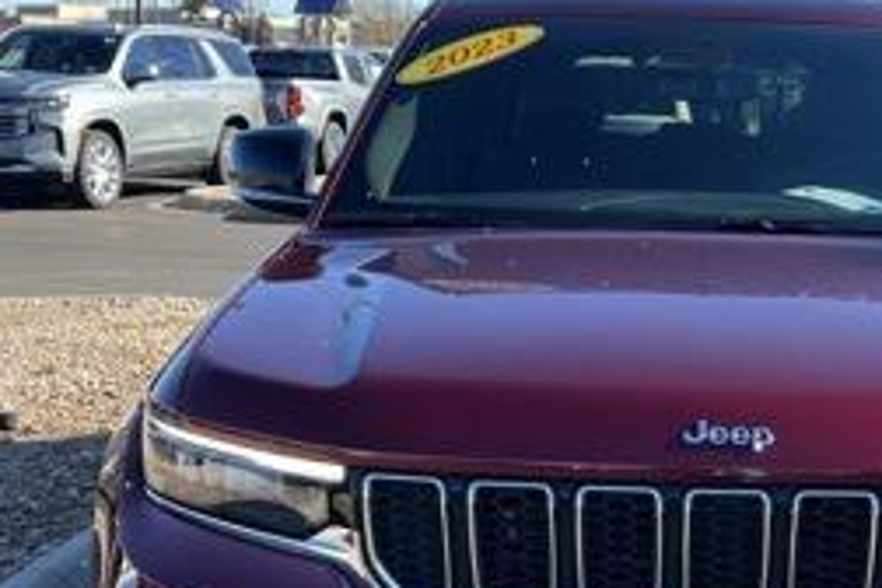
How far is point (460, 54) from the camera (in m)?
4.410
